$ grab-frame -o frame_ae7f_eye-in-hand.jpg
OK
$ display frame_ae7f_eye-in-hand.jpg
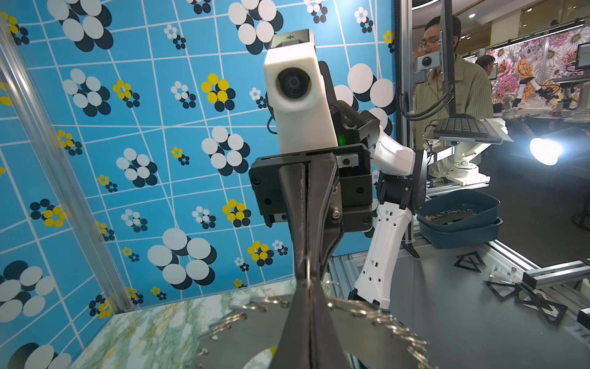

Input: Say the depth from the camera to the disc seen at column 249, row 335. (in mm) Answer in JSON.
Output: {"answer_mm": 98}
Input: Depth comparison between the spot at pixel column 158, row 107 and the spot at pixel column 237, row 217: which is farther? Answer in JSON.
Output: {"answer": "spot at pixel column 237, row 217"}
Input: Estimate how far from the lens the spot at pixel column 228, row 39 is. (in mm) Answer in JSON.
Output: {"answer_mm": 553}
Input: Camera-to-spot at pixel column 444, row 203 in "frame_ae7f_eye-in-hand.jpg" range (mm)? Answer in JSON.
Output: {"answer_mm": 821}
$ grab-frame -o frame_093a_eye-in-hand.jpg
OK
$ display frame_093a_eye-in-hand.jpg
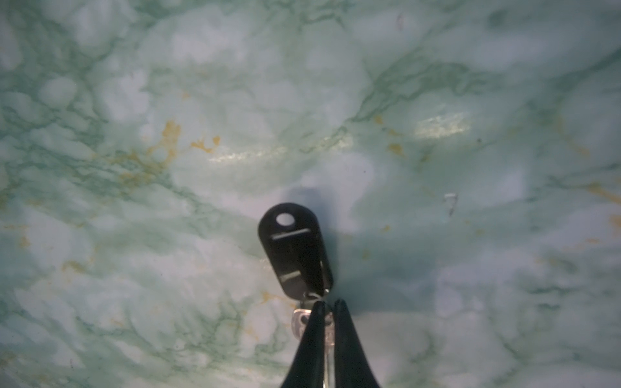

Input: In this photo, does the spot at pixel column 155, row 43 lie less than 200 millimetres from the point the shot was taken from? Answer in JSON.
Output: {"answer": true}
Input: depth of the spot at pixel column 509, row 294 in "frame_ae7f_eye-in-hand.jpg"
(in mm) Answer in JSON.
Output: {"answer_mm": 528}
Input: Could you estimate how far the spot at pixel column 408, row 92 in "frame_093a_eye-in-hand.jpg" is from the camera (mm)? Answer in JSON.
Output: {"answer_mm": 67}
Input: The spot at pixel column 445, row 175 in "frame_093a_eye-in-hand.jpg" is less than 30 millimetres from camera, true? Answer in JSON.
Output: {"answer": false}
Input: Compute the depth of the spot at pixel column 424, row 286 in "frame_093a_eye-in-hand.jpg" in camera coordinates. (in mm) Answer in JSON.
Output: {"answer_mm": 87}
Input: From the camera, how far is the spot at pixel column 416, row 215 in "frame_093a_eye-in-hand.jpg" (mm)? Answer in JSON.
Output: {"answer_mm": 78}
